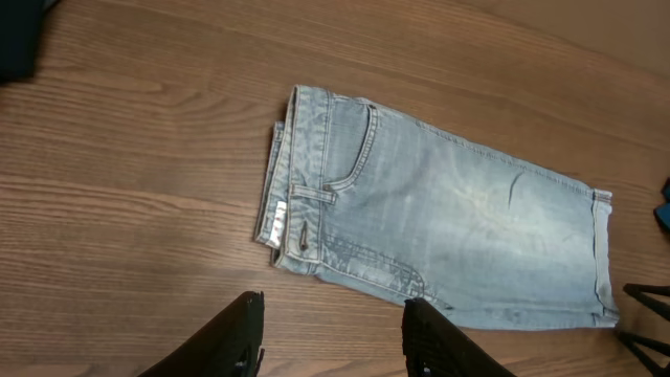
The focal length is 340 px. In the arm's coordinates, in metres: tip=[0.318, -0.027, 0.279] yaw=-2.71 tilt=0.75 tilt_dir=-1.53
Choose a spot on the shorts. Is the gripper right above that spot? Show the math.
Shorts: at (408, 214)
Going straight down, the gripper lands at: (242, 279)
Gap right in the picture ≈ 0.186 m
Gap up in the picture ≈ 0.075 m
Picture right, in the arm's axes = (cos(yaw), sin(yaw)) = (cos(-2.71), sin(-2.71)) = (-0.908, -0.418)
Picture up, in the arm's axes = (-sin(yaw), cos(yaw)) = (0.418, -0.908)
Move = gap right × picture right + gap up × picture up = 0.186 × (-0.908, -0.418) + 0.075 × (0.418, -0.908) = (-0.138, -0.146) m
Target = tip + move = (0.318, -0.027) + (-0.138, -0.146) = (0.180, -0.173) m
Distance to move = √((-0.138)² + (-0.146)²) = 0.201 m
Lined up (within 0.02 m)? 0.201 ≥ 0.02, so no
